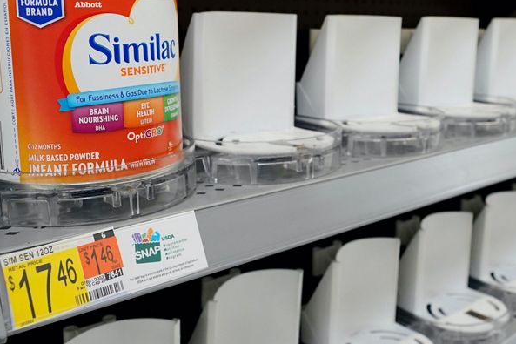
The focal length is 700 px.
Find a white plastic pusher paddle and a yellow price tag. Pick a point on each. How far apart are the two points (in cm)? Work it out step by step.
White plastic pusher paddle: pixel (365, 316), depth ≈ 62.8 cm
Yellow price tag: pixel (60, 277), depth ≈ 32.6 cm
Difference across the image ≈ 21.5 cm
Depth difference = 62.8 - 32.6 = 30.2 cm
Total distance = √(difference across the image² + depth difference²) = √(21.5² + 30.2²) = 37.1 cm
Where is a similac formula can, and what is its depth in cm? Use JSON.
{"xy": [76, 58], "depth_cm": 33.1}
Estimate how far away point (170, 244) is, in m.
0.360
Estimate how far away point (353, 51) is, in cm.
57.0
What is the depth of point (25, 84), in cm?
33.2
